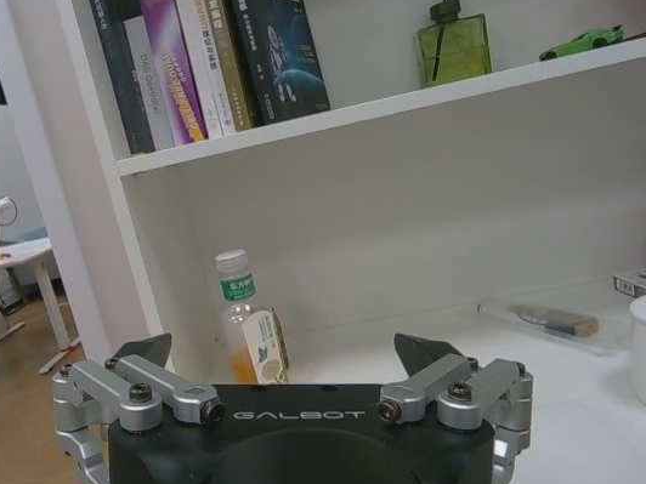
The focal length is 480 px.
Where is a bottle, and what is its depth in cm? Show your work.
Pixel: (453, 47)
Opposite edges: (417, 46), (487, 36)
Size in pixels = √((487 − 417)² + (46 − 36)²) = 71 px
Physical size ≈ 9.3 cm
Depth = focal length × physical size / size in pixels = 480 × 9.3 / 71 = 62.9 cm
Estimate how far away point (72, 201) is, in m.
0.81
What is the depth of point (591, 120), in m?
0.69
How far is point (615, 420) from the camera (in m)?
0.44
